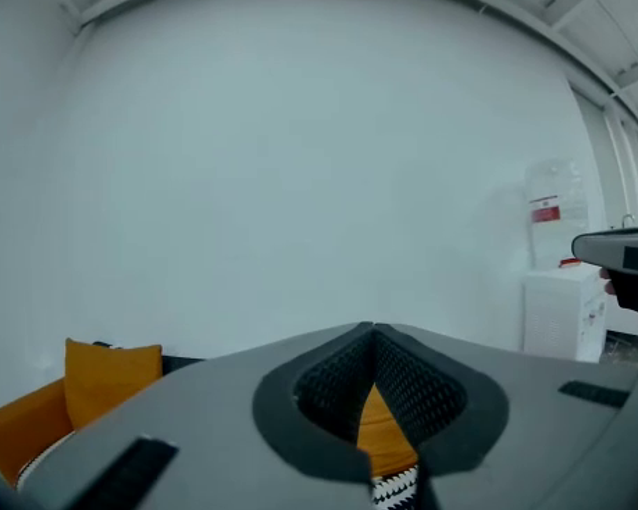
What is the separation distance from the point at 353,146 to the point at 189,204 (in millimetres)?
624

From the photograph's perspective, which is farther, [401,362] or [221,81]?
[221,81]

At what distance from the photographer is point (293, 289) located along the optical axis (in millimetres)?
714

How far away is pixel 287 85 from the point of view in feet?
2.269

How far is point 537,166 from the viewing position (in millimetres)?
524

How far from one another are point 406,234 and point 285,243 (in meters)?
0.421

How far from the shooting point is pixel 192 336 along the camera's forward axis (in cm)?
72.4

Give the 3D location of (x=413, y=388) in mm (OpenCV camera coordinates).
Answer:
(36, 58, 76)

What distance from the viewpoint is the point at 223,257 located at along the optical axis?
71.6 cm

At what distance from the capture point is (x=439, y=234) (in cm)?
69.4

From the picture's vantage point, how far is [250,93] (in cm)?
69.7

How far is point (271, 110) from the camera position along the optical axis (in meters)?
0.697

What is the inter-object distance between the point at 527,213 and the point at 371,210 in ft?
2.581

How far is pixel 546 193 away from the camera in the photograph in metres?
0.500

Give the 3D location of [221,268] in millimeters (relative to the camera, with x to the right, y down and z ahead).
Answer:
(-328, 51, 718)

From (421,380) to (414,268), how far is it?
0.702m

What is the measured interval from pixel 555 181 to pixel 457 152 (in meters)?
0.442

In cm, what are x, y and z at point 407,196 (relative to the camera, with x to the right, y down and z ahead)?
(31.9, -21.1, 69.2)

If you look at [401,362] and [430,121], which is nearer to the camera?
[401,362]

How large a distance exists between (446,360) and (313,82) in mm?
958

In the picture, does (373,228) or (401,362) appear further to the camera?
(373,228)
